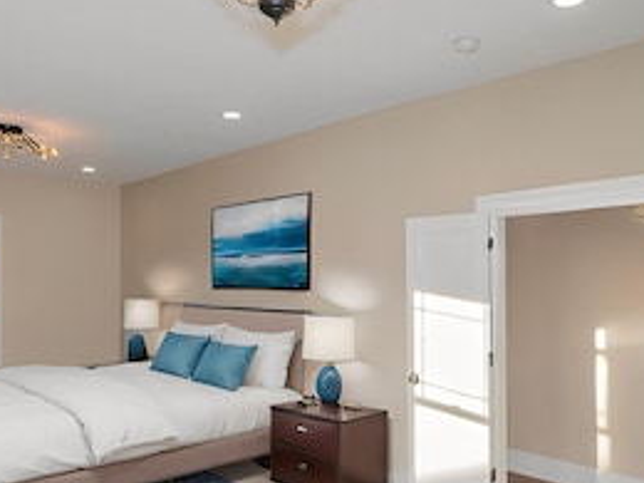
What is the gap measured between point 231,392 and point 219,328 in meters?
1.01

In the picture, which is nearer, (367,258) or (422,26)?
(422,26)

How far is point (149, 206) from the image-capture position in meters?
7.53

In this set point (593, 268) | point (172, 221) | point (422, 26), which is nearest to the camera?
point (422, 26)

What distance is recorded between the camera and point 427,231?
4247 mm

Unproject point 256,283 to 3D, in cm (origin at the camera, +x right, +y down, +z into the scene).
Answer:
(-59, 40, 569)

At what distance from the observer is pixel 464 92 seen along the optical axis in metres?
4.20

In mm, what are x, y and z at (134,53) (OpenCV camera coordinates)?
(-1035, -1020, 3657)

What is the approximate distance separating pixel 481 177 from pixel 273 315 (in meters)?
2.18

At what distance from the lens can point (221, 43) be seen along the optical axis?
11.5 feet

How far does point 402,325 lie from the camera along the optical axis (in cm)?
442

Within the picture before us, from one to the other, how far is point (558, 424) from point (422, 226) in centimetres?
184

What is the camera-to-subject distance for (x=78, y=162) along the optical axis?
6.68 m

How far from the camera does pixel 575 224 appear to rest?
4.64 meters

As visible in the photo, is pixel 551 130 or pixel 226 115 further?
pixel 226 115

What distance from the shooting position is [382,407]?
4486 mm

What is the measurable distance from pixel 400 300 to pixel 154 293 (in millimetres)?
3834

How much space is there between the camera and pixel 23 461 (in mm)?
3381

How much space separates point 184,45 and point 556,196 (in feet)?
7.23

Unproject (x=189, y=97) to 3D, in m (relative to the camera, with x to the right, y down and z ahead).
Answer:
(-0.90, -0.95, 4.46)

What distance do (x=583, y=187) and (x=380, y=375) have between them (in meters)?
1.90

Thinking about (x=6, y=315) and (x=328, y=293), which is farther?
(x=6, y=315)

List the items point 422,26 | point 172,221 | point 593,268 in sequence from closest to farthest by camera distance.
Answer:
point 422,26
point 593,268
point 172,221
